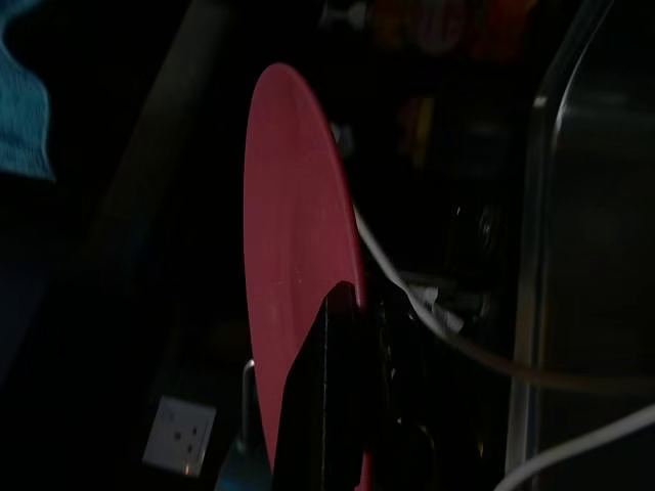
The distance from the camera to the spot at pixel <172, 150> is 21.3 in.
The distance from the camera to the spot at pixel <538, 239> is 17.3 in.
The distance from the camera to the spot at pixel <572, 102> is 17.2 in.
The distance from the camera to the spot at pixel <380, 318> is 3.2 in.
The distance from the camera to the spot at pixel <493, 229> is 20.0 in.
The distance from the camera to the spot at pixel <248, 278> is 9.5 in.
